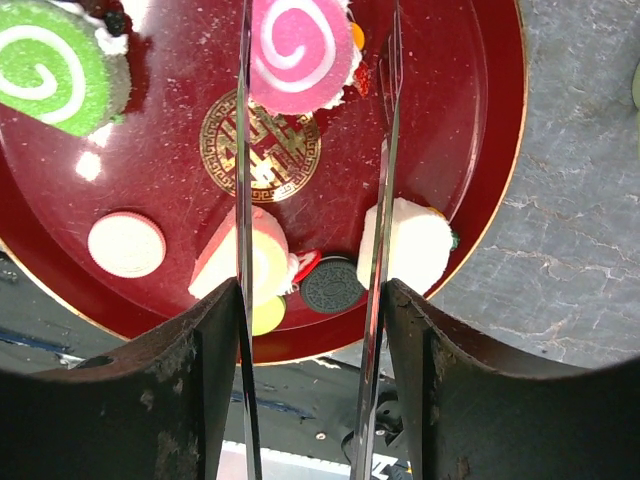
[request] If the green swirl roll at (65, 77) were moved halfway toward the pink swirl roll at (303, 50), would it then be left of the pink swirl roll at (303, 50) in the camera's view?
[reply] Yes.
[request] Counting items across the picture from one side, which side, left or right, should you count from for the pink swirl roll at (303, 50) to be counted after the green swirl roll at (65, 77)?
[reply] Left.
